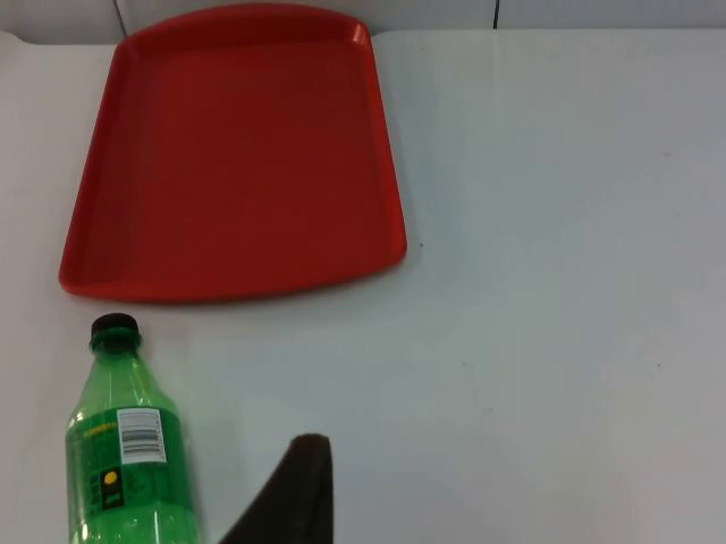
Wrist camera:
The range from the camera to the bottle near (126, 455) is 37.1 cm.
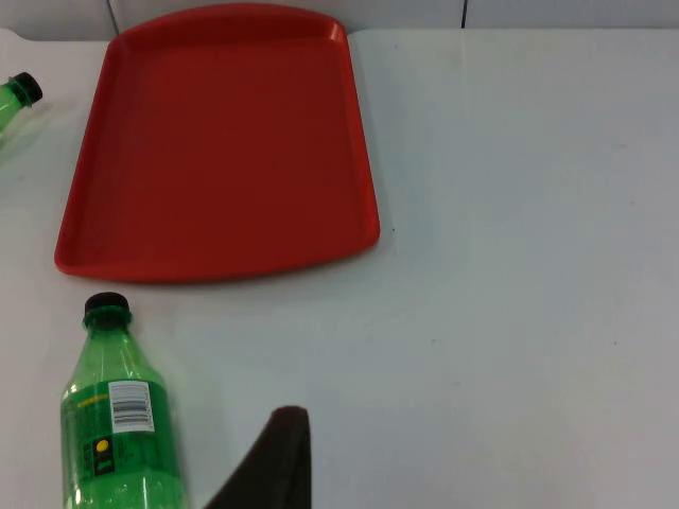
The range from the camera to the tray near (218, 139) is 61.6 cm.
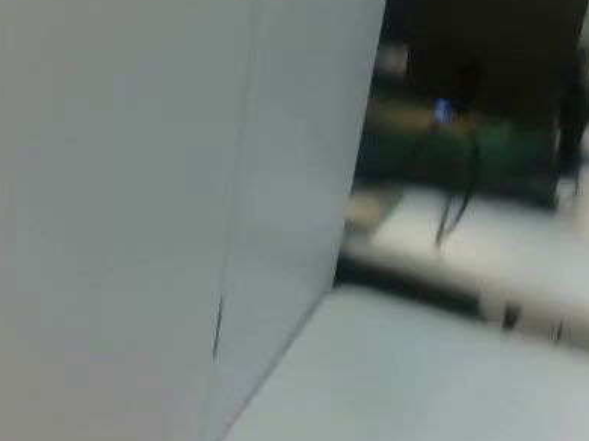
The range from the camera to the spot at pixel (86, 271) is 43.2 cm.
